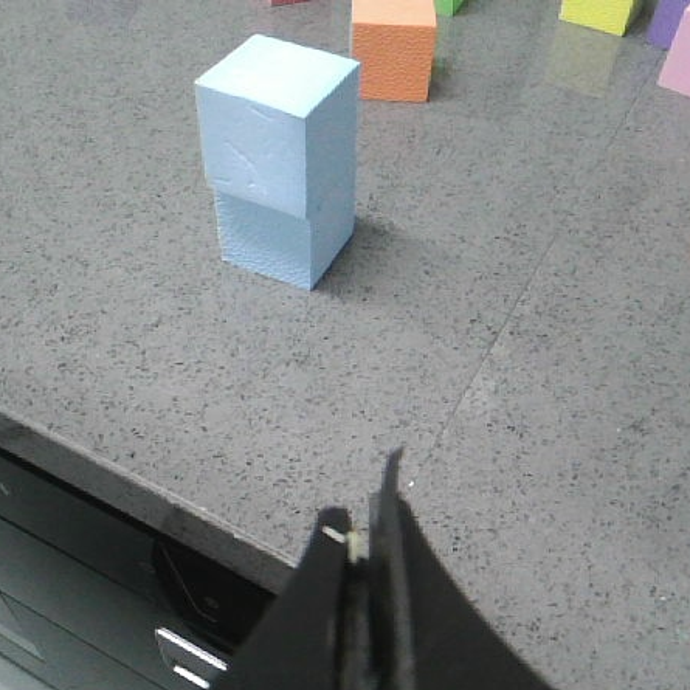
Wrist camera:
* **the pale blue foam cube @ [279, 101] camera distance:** 35.5 centimeters
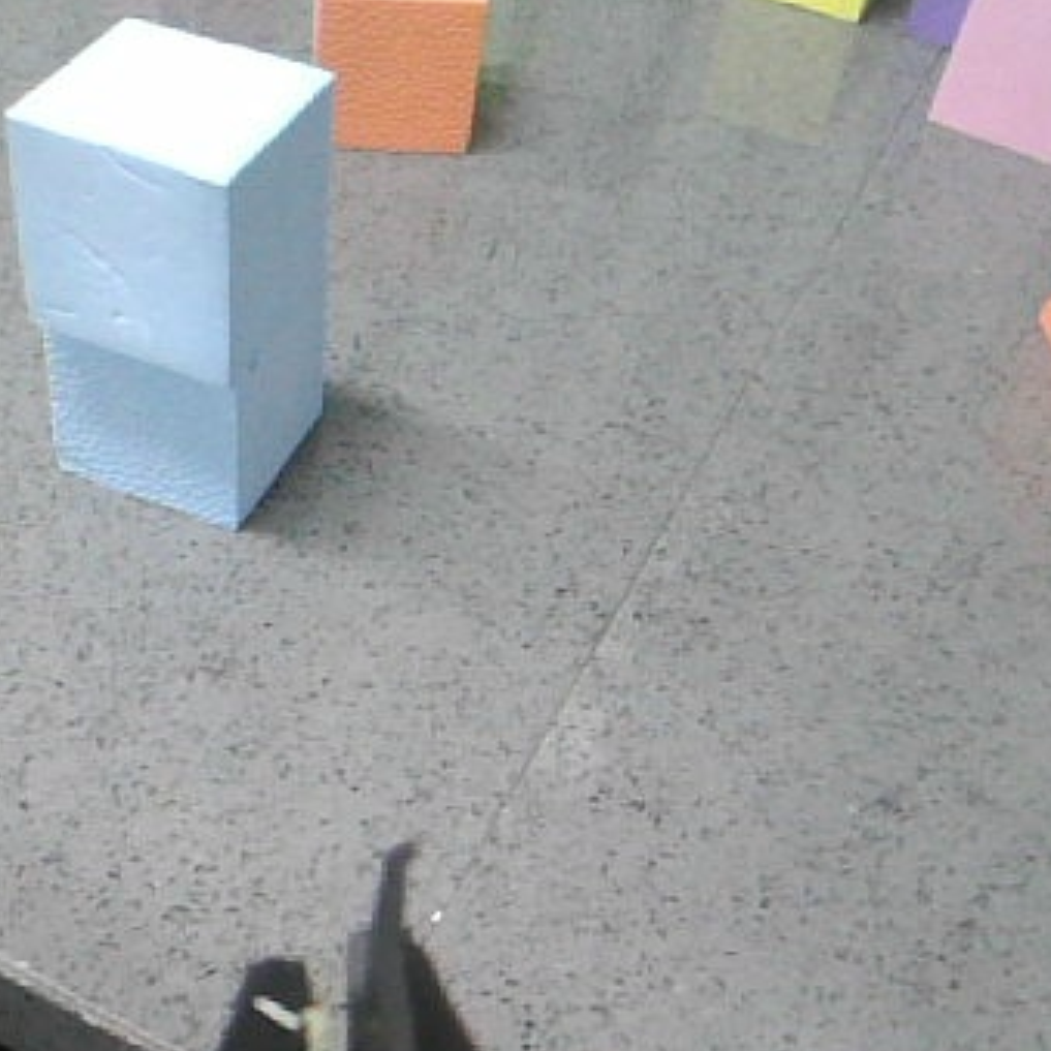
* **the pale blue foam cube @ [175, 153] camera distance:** 35.5 centimeters
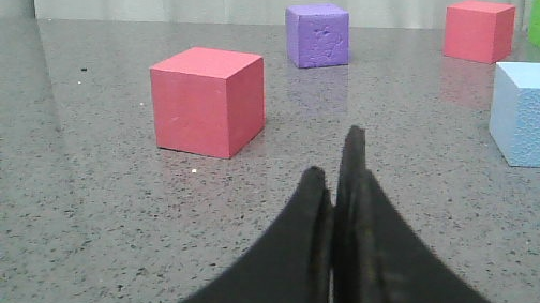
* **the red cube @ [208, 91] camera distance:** 35.6 centimeters
